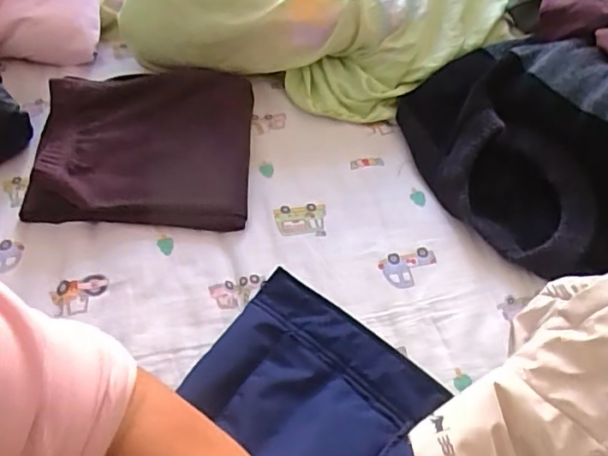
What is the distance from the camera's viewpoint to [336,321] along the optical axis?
1.869ft

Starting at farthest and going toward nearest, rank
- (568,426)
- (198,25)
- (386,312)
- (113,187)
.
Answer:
1. (198,25)
2. (113,187)
3. (386,312)
4. (568,426)

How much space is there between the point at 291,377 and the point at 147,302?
0.170m

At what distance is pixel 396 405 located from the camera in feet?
1.725

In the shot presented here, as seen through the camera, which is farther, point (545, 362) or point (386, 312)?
point (386, 312)

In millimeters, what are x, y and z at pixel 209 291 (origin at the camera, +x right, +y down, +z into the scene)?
(-98, 65, 596)

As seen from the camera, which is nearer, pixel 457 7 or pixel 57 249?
pixel 57 249

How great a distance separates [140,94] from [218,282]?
0.279m

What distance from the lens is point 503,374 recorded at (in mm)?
431

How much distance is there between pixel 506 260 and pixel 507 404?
0.826 ft

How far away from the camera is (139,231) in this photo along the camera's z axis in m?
0.638

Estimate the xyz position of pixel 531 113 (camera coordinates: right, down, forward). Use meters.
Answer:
(0.272, -0.137, 0.684)

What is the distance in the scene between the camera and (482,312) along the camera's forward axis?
1.936 ft

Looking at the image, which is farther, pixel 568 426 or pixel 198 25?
pixel 198 25

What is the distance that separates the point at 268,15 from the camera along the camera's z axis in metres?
0.723

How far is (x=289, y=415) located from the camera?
19.74 inches

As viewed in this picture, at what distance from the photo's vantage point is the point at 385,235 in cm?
64.7

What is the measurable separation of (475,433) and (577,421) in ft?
0.259

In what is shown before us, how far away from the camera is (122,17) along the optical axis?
0.767m

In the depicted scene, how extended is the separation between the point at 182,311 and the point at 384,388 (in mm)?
214

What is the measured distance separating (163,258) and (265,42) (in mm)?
322

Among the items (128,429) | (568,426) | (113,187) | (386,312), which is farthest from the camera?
(113,187)

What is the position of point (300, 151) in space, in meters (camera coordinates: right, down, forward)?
(-0.005, -0.099, 0.737)
